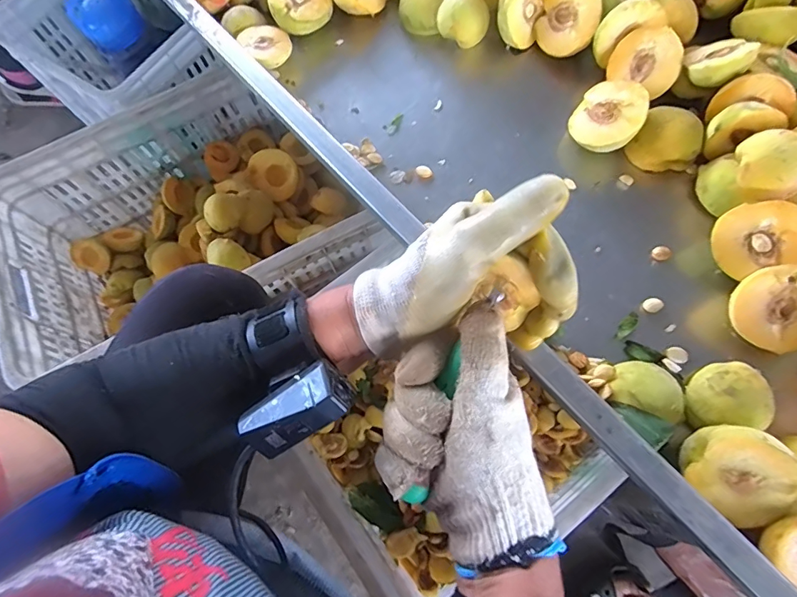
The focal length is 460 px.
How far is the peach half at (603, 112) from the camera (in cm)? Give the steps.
Endpoints: (569, 117), (647, 117)
True size ≈ 7.3 cm
Size in pixels = 647 − 569 = 78 px
Depth = focal length × true size ÷ size in pixels = 460 × 7.3 ÷ 78 = 43.1 cm
